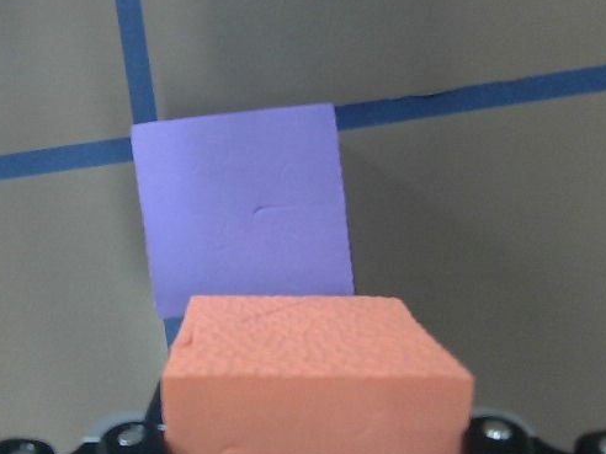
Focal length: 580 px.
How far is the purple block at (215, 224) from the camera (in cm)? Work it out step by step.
Actual size ~ 6.0 cm
Opposite edges: (145, 234), (345, 207)
Size in pixels = sqrt((345 - 145)**2 + (234 - 207)**2) = 202 px
Depth = focal length * actual size / size in pixels = 580 * 6.0 / 202 = 17.2 cm
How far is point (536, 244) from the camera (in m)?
0.23
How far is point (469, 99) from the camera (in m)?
0.23
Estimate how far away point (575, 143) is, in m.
0.23
